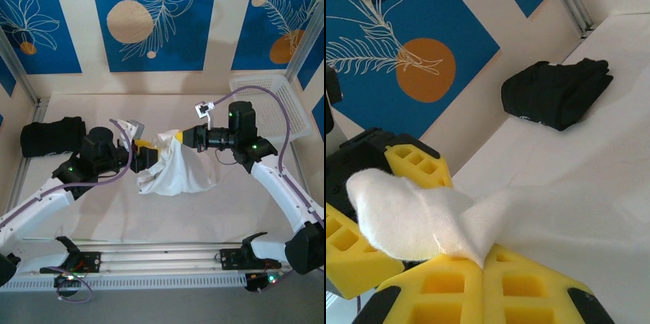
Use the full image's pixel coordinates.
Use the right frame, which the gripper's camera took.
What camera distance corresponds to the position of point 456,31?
26.59 inches

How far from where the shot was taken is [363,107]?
2.180ft

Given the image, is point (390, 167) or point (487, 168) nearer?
point (390, 167)

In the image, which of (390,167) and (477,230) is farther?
(390,167)

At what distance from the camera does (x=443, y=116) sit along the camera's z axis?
29.59 inches

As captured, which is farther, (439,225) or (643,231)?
(643,231)

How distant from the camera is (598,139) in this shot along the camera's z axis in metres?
0.498

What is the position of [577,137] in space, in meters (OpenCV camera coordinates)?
(0.179, -0.049, 0.536)

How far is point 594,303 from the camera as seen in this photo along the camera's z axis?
58mm

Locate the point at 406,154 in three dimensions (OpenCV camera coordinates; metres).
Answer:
(-0.059, -0.006, 0.190)

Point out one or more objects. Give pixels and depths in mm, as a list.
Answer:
- black garment [557,91]: 550 mm

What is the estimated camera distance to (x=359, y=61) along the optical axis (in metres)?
0.621

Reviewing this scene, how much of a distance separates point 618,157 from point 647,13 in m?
0.396

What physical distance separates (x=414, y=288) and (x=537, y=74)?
2.239 feet

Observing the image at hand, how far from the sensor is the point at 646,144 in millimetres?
429

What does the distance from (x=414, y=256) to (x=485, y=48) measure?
2.360ft

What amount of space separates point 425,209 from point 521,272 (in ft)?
0.123

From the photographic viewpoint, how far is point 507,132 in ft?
2.341
